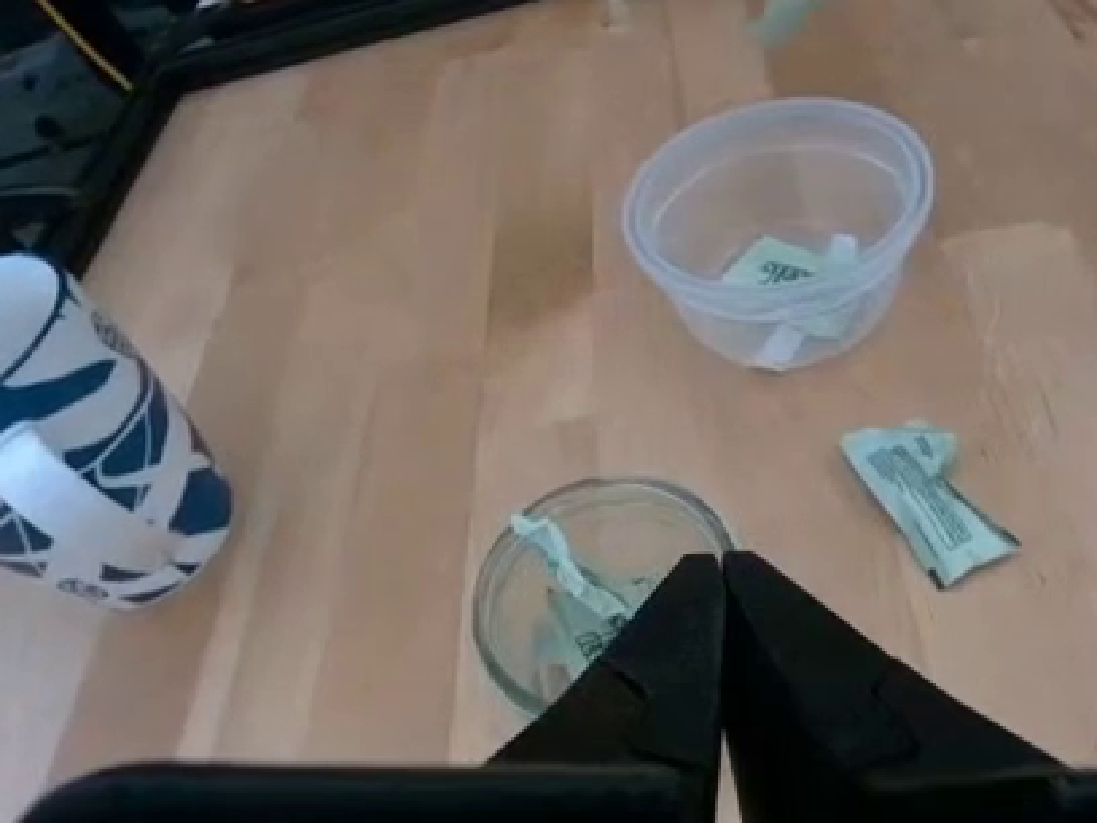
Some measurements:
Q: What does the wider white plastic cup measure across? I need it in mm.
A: Maybe 100 millimeters.
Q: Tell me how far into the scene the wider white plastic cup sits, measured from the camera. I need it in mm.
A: Close to 334 millimeters.
